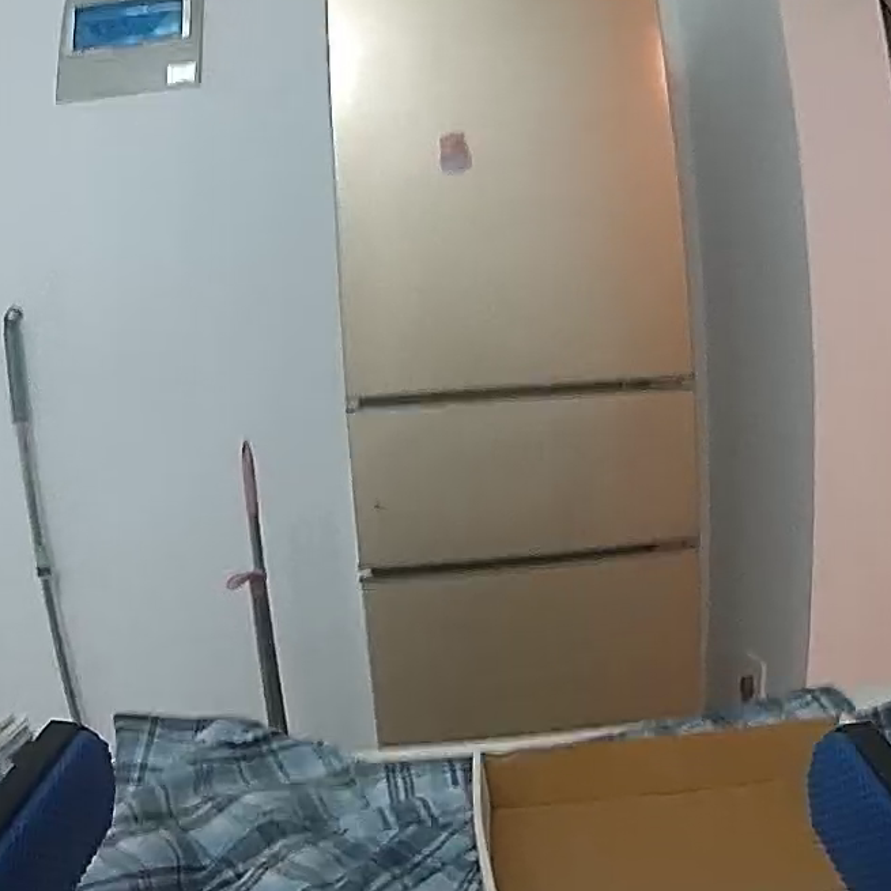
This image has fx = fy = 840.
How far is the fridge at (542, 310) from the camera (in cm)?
125.5
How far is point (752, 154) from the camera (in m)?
1.461
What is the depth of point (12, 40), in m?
1.482
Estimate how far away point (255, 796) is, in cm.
46.0
